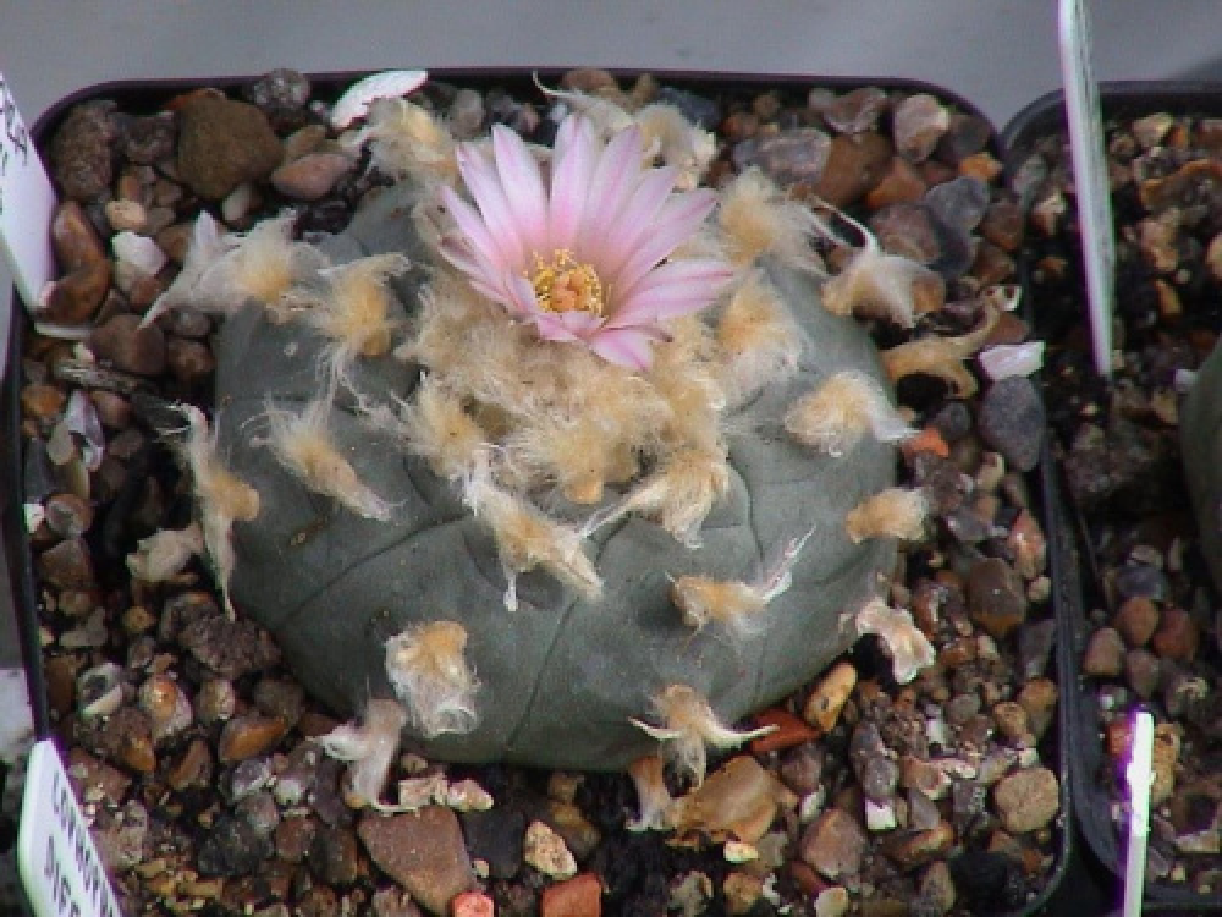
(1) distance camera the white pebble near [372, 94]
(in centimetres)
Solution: 28.9 cm
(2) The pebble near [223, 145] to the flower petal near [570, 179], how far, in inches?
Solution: 2.7 in
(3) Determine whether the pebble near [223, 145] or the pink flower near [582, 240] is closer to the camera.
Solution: The pink flower
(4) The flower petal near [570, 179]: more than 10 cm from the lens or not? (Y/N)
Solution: Y
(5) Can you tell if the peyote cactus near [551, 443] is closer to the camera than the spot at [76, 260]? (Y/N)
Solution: Y
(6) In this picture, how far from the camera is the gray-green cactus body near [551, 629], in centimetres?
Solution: 23.0 cm
